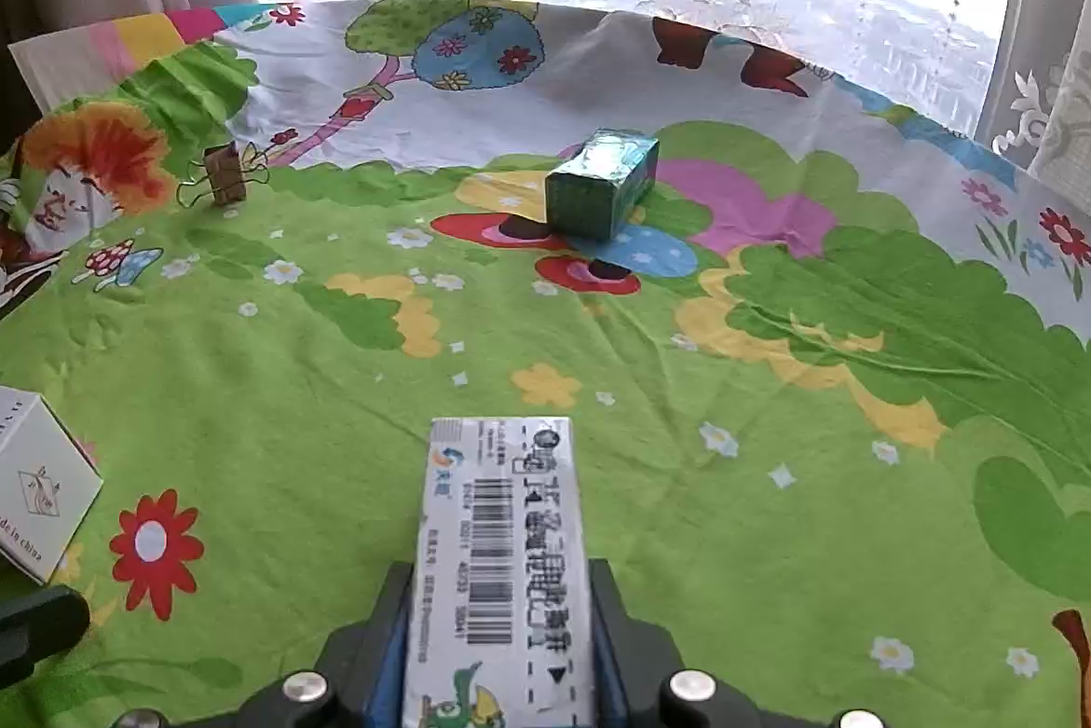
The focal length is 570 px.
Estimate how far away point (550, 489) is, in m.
0.115
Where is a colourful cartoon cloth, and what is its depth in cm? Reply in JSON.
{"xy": [908, 450], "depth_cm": 14.8}
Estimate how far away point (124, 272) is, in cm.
23.3
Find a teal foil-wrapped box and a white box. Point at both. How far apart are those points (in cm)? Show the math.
Teal foil-wrapped box: pixel (593, 193), depth ≈ 20.9 cm
White box: pixel (499, 668), depth ≈ 9.0 cm
Offset across the image ≈ 13.8 cm
Depth offset = 20.9 - 9.0 = 11.9 cm
Straight-line distance = √(offset across the image² + depth offset²) = √(13.8² + 11.9²) = 18.2 cm
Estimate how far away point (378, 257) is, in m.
0.220
